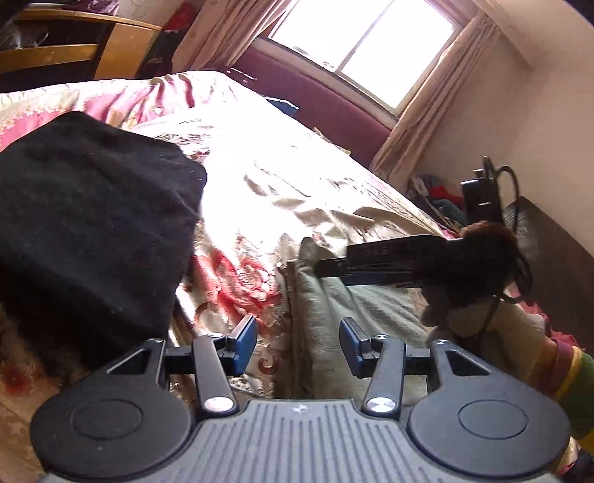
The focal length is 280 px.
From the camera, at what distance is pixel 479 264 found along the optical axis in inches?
7.16

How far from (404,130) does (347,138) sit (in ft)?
1.604

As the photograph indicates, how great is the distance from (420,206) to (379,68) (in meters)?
1.328

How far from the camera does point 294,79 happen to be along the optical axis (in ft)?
6.137

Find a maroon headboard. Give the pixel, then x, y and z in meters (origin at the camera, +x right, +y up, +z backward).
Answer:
(316, 97), at (0.149, 1.278, -1.943)

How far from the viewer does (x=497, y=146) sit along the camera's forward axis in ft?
6.045

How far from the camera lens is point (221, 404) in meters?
0.060

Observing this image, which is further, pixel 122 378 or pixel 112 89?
pixel 112 89

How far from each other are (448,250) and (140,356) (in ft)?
0.676

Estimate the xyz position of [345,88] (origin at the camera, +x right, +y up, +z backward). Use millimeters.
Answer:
(401, 1411, -1983)

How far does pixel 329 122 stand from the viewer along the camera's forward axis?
2034mm

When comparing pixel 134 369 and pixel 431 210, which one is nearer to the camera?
pixel 134 369

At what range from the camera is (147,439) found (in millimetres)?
41

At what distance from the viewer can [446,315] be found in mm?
212

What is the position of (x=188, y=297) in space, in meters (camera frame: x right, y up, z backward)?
(-0.092, -0.034, -0.221)

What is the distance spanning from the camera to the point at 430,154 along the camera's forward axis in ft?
6.991

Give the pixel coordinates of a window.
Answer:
(364, 41)

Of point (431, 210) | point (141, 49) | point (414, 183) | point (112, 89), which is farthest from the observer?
point (414, 183)

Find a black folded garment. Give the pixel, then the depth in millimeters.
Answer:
[85,223], 143 millimeters

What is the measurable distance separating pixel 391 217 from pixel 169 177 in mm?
668
